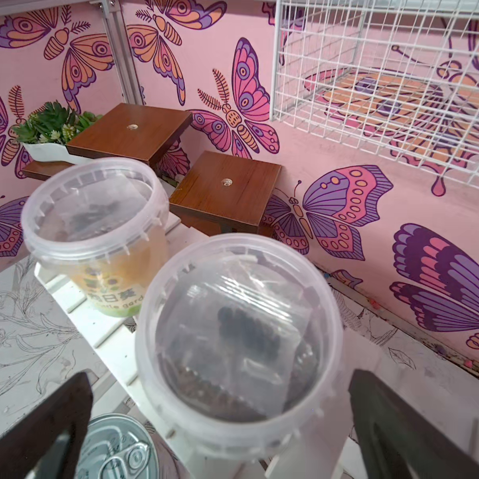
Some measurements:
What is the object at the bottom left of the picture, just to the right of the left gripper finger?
A metal can with a pull tab
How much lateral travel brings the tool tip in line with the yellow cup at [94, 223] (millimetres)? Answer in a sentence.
It's 62 millimeters left.
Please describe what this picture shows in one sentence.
Two lidded plastic containers stand on a white slatted surface between the dark fingers of a gripper, with brown wooden stands, a green plant and a white wire basket against a decorated pink wall.
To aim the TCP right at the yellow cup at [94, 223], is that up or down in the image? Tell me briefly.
Up, in the image.
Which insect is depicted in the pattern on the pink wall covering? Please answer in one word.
Butterfly
